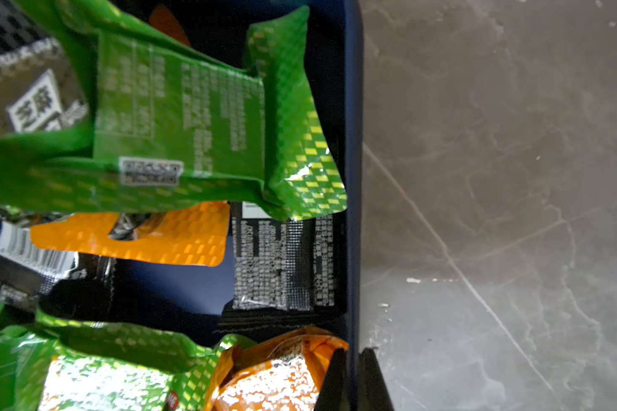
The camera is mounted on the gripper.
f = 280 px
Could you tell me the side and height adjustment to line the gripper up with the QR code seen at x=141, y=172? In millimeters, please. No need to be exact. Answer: left by 57 / up by 59
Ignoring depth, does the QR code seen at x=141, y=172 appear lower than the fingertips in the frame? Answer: no
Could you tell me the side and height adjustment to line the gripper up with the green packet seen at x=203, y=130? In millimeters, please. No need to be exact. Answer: left by 44 / up by 67
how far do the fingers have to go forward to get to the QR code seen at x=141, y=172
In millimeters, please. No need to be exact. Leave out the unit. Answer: 11
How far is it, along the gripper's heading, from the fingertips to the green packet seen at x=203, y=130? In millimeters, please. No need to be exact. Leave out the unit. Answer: 23
